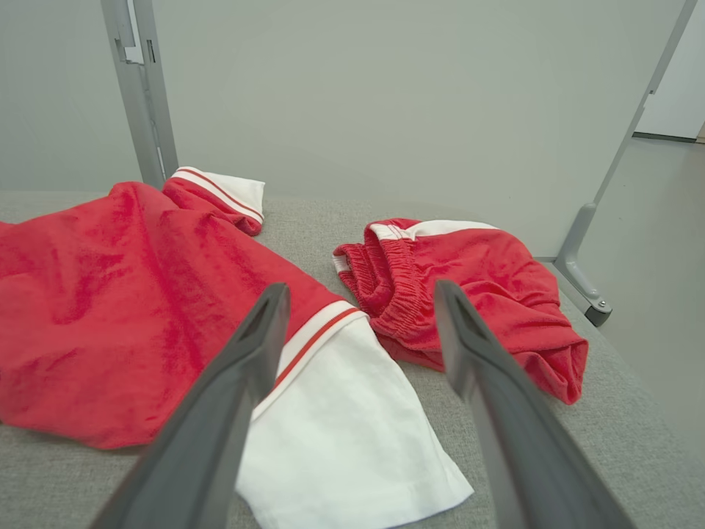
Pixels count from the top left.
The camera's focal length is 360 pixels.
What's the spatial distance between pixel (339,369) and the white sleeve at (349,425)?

3.0 centimeters.

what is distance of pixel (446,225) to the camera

30.0 centimeters.

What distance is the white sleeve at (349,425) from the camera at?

19.4 centimeters.

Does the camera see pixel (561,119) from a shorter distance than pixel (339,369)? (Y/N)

N.

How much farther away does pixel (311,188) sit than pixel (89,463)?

61.2 centimeters.

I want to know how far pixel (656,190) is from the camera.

176.6 centimeters.

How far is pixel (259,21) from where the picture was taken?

60.4 centimeters.

